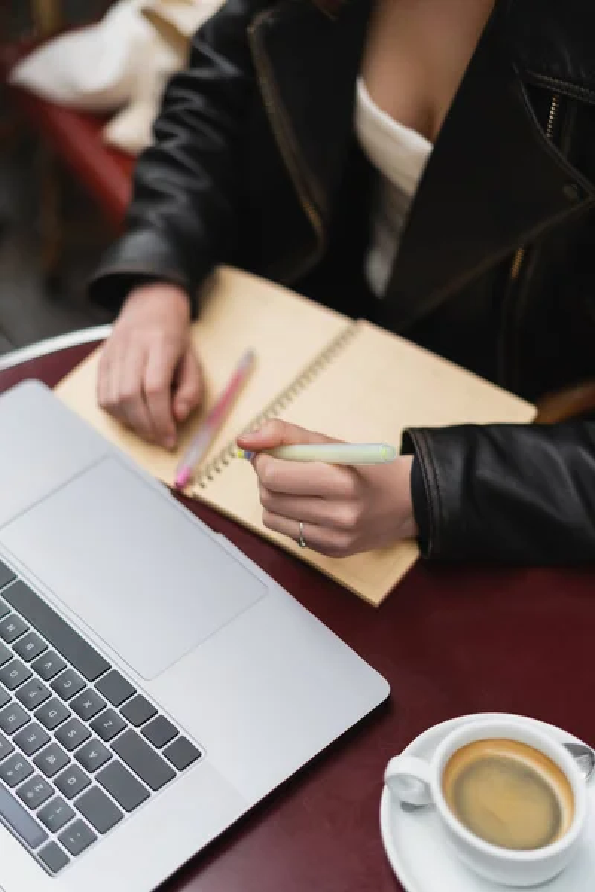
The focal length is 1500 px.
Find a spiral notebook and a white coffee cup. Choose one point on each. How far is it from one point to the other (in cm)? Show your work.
Spiral notebook: pixel (311, 397), depth ~ 100.1 cm
White coffee cup: pixel (466, 842), depth ~ 76.9 cm
Gap across the image ~ 24.7 cm
Depth gap = 100.1 - 76.9 = 23.2 cm
Distance = sqrt(gap across the image**2 + depth gap**2) = sqrt(24.7**2 + 23.2**2) = 33.9 cm
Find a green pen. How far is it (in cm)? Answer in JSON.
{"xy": [330, 452], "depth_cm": 87.7}
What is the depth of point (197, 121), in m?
1.154
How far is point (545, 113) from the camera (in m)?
1.015
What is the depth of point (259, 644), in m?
0.877
